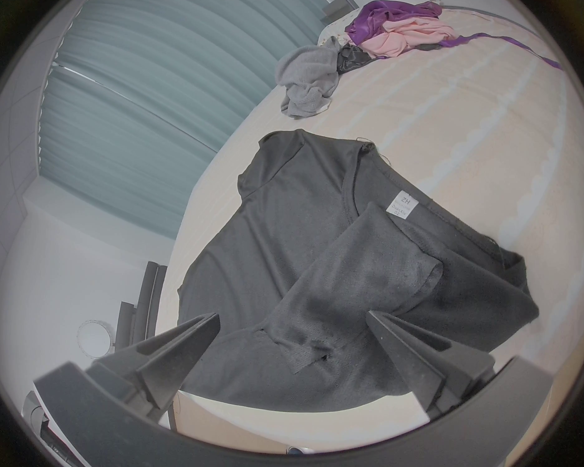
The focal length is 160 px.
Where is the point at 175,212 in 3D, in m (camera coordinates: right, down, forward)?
(-1.522, -0.279, 1.818)

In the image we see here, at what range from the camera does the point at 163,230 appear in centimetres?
198.6

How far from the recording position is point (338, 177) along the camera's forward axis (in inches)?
6.78

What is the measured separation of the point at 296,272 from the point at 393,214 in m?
0.110

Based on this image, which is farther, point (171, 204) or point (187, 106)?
point (171, 204)

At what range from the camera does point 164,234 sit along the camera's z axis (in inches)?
80.30

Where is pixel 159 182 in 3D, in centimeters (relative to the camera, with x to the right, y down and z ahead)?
(-151.2, -58.5, 147.1)

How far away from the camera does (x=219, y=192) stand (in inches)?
21.24

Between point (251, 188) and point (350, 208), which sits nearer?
point (350, 208)

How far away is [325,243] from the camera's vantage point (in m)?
0.158

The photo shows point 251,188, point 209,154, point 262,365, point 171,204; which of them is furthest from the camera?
point 171,204

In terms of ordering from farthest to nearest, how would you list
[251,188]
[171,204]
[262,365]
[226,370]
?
[171,204] → [251,188] → [226,370] → [262,365]

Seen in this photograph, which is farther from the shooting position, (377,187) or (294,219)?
(294,219)

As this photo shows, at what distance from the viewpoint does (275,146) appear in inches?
10.80

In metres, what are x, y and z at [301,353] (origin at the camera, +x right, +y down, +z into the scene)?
(0.008, 0.097, 0.113)

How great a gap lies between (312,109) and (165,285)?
959mm

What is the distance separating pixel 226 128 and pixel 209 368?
166.2 centimetres

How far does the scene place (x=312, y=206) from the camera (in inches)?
7.41

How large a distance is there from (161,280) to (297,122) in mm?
2325

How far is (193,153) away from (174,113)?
0.429 meters

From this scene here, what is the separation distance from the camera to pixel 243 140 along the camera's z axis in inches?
25.18

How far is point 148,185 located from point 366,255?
2249 millimetres

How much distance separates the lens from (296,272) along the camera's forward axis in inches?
6.57
